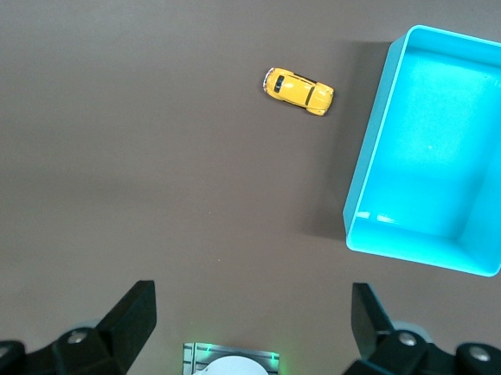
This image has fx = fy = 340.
Which way should you move, and how far in each direction, so you point directly at the yellow beetle car? Answer: Right by 2.5 cm / up by 14.5 cm
What's the approach distance from the fingertips to the yellow beetle car? Answer: 36.2 cm
